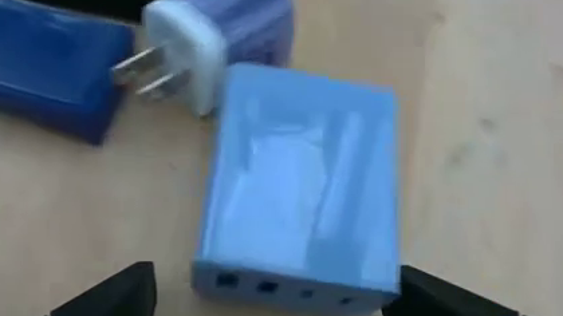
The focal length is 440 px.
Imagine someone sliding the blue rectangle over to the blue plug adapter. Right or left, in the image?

right

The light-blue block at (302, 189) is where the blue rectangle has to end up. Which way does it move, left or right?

right

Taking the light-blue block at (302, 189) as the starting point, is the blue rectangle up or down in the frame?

up

